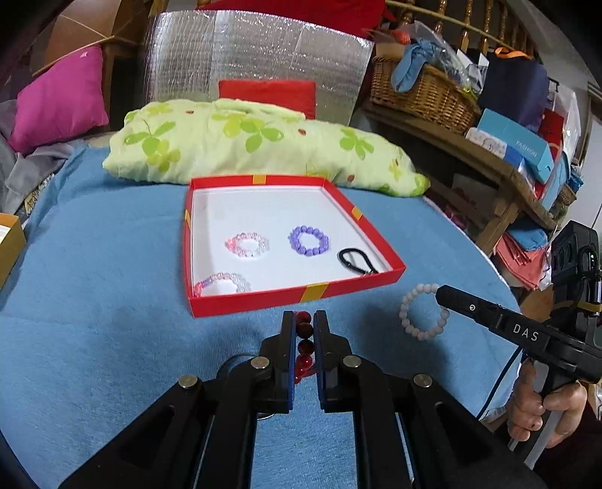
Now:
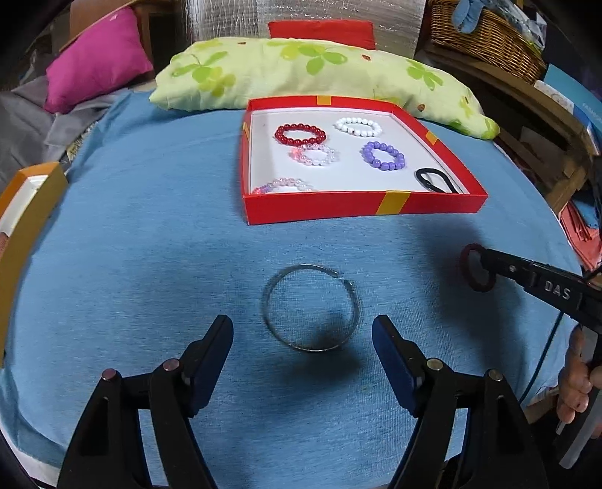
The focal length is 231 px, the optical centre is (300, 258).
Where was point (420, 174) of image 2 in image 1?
[342, 255]
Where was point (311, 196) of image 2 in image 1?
[243, 296]
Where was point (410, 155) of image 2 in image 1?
[335, 234]
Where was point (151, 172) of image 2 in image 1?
[104, 251]
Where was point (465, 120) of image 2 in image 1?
[394, 183]
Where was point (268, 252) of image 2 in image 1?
[212, 342]
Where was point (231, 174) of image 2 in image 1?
[175, 264]
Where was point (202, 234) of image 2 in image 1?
[155, 324]
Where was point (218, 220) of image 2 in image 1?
[167, 312]
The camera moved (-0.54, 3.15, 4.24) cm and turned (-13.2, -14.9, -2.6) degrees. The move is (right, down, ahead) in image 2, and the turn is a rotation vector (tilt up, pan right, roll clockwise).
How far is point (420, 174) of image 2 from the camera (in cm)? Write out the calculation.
In image 1: (342, 255)
Lens distortion: too large to triangulate
Estimated depth: about 23.3 cm
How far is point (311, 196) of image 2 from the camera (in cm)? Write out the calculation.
In image 1: (243, 296)
Lens distortion: small
Without the rotation = (243, 296) rotated by (13.2, 14.9, 2.6) degrees = (304, 241)
Parallax in y = 241 - 196 = 45 px
Pixels from centre = 241 - 258 = -17 px
Depth = (focal length * move down - pixels from centre * move ahead) / parallax = (231 * 3.15 - (-17) * 4.24) / 45 = (727.65 - (-72.08)) / 45 = 799.73 / 45 = 17.8 cm
